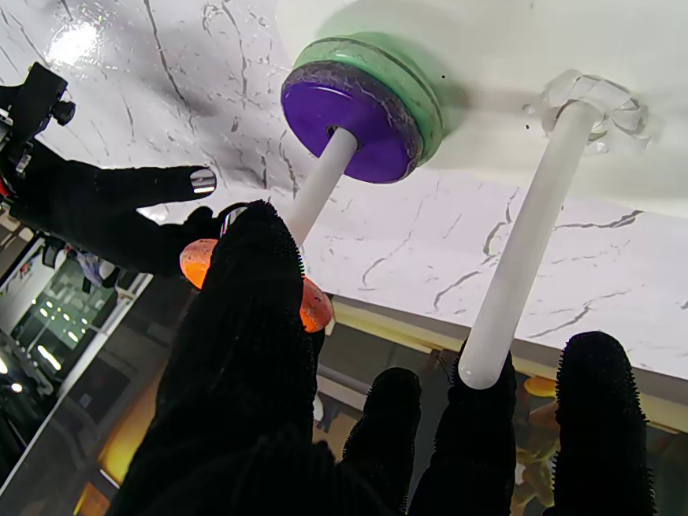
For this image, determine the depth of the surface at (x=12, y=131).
Maybe 27.3 centimeters.

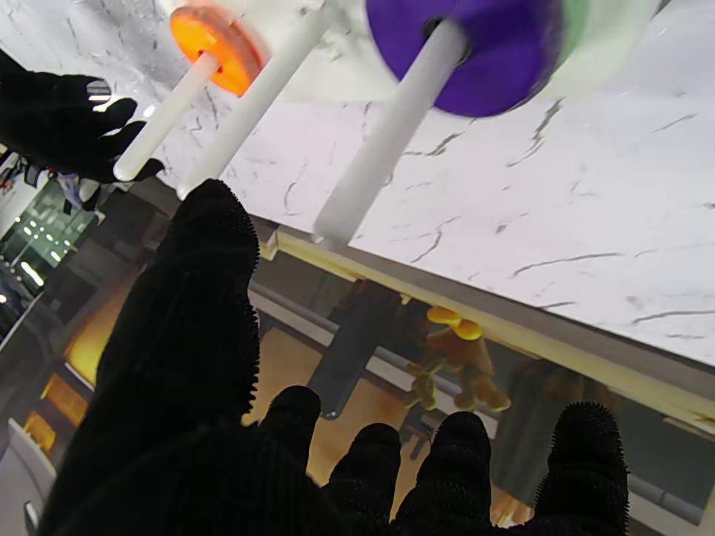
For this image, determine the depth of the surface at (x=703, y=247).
Maybe 20.5 centimeters.

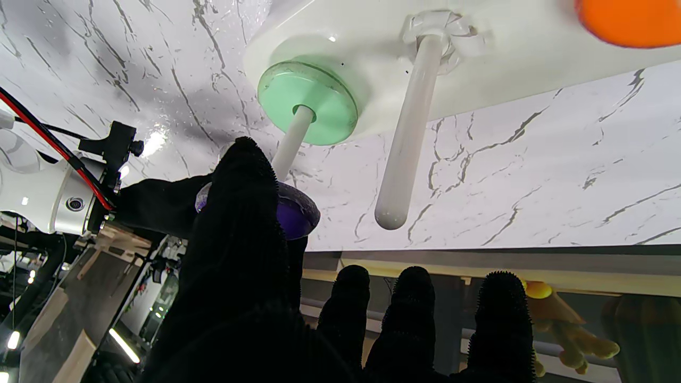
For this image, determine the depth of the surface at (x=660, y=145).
Maybe 17.2 centimeters.

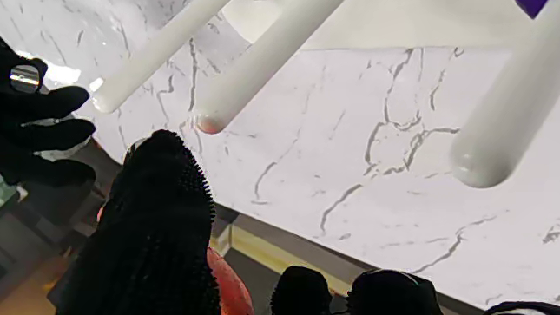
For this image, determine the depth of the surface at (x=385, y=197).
Maybe 34.6 centimeters.

